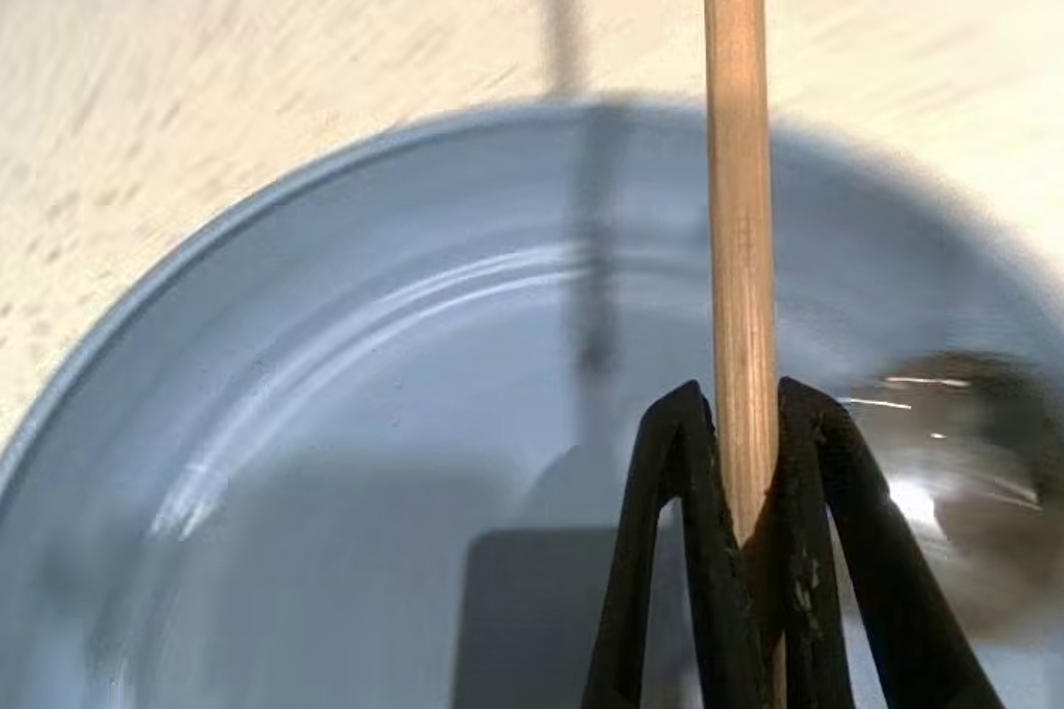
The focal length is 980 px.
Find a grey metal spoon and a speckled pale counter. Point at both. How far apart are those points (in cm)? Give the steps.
Grey metal spoon: pixel (974, 493), depth ≈ 16.6 cm
Speckled pale counter: pixel (2, 98), depth ≈ 19.4 cm
Gap across the image ≈ 20.1 cm
Depth gap = 19.4 - 16.6 = 2.8 cm
Total distance = √(gap across the image² + depth gap²) = √(20.1² + 2.8²) = 20.3 cm
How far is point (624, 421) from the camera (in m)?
0.178
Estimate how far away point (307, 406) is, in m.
0.172
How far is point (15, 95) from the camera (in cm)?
19.4
